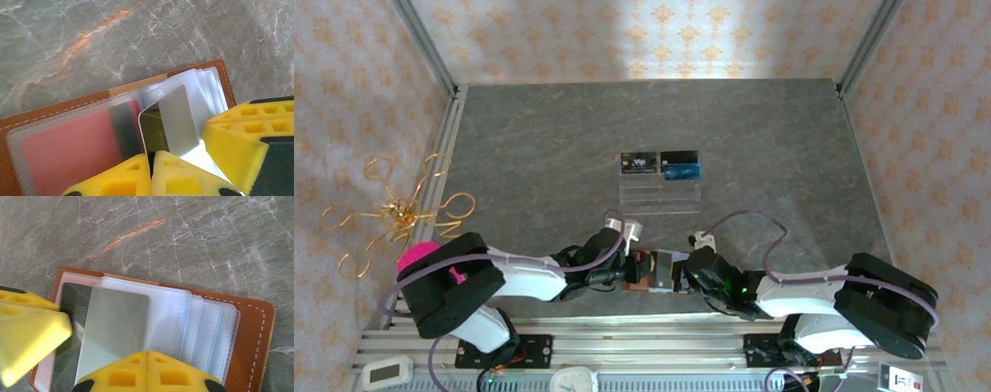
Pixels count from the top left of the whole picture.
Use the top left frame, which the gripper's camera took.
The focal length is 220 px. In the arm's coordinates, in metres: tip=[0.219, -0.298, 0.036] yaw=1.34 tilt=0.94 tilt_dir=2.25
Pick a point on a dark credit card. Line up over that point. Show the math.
Dark credit card: pixel (159, 132)
Spot straight below the gripper: (125, 160)
Error right in the picture ≈ 0.010 m
Error up in the picture ≈ 0.014 m
Picture right, in the arm's axes = (cos(yaw), sin(yaw)) = (cos(1.34), sin(1.34)) = (0.229, 0.973)
Picture up, in the arm's axes = (-sin(yaw), cos(yaw)) = (-0.973, 0.229)
Move = error right × picture right + error up × picture up = 0.010 × (0.229, 0.973) + 0.014 × (-0.973, 0.229) = (-0.011, 0.013) m
Goal = tip + move = (0.219, -0.298) + (-0.011, 0.013) = (0.208, -0.285) m
Distance to move = √((-0.011)² + 0.013²) = 0.017 m
Lined up before moving (within 0.02 m)? 0.017 < 0.02, so yes
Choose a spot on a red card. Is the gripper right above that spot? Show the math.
Red card: pixel (67, 156)
Spot straight below the gripper: (125, 160)
Error right in the picture ≈ -0.031 m
Error up in the picture ≈ 0.004 m
Picture right, in the arm's axes = (cos(yaw), sin(yaw)) = (cos(1.34), sin(1.34)) = (0.229, 0.973)
Picture up, in the arm's axes = (-sin(yaw), cos(yaw)) = (-0.973, 0.229)
Move = error right × picture right + error up × picture up = -0.031 × (0.229, 0.973) + 0.004 × (-0.973, 0.229) = (-0.011, -0.029) m
Goal = tip + move = (0.219, -0.298) + (-0.011, -0.029) = (0.208, -0.327) m
Distance to move = √((-0.011)² + (-0.029)²) = 0.031 m
Lined up (within 0.02 m)? 0.031 ≥ 0.02, so no
